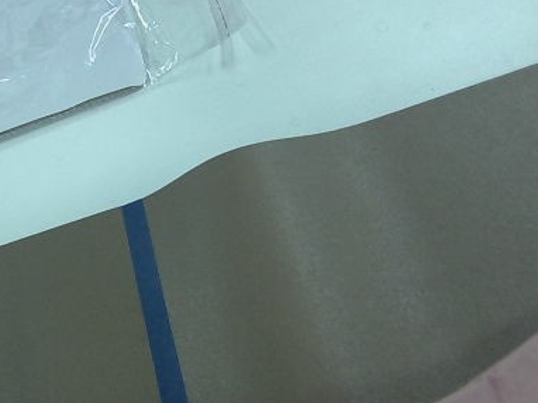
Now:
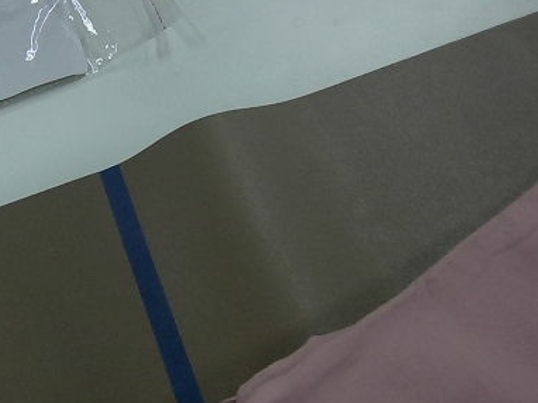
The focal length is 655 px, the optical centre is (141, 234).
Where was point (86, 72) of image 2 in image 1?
[144, 83]
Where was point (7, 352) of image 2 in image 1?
out of view
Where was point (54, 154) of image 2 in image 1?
[104, 172]
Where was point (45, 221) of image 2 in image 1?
[60, 261]
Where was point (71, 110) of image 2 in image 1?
[125, 125]
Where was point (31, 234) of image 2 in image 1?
[44, 274]
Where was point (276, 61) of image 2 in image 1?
[353, 71]
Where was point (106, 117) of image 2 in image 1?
[161, 133]
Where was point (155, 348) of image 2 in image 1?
out of view
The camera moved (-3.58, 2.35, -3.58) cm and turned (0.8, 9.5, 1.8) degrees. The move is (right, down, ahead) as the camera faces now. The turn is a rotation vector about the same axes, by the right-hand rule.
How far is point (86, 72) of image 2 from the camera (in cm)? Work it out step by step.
In image 1: (144, 83)
Lens distortion: small
Without the rotation = (144, 83) rotated by (-0.8, -9.5, -1.8) degrees = (30, 92)
Shift in x = 30 − 86 = -56 px
Pixels from centre = 30 − 141 = -111 px
Depth = (focal length × move right − pixels from centre × move ahead) / shift = (655 × (-3.58) − (-111) × (-3.58)) / (-56) = (-2344.9 − 397.38) / (-56) = -2742.28 / (-56) = 49.0 cm
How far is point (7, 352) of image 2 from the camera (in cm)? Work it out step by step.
In image 1: out of view, so can't triangulate
Depth by eye ≈ 28.1 cm
